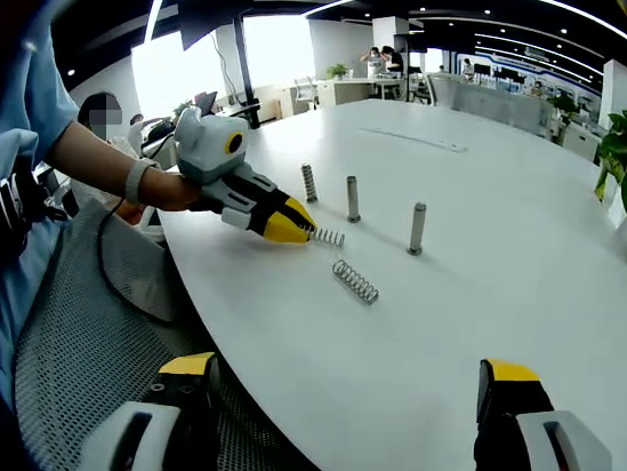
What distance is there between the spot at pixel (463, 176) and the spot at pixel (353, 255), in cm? Roughly 27.8 cm.
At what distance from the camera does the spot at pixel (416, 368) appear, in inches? It's roughly 5.9 in from the lens.
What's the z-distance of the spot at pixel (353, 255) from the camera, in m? Close to 0.254 m.
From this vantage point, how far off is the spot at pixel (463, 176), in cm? About 36.4 cm.
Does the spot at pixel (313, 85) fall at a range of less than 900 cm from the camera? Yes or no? Yes
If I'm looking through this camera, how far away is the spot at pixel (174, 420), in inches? 2.8 in or so.
